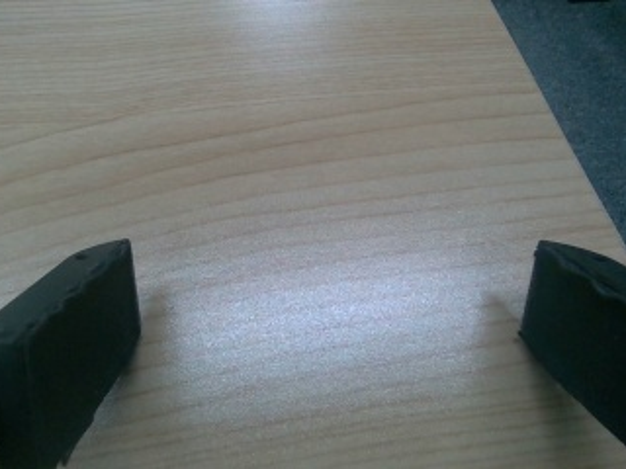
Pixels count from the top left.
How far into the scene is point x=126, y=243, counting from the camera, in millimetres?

76 mm

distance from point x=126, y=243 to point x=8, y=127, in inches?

2.9 in

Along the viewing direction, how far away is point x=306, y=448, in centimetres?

8.4 cm

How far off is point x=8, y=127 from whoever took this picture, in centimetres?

11.7 cm

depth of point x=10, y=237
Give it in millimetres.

102 mm

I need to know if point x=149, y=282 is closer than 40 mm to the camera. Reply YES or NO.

NO

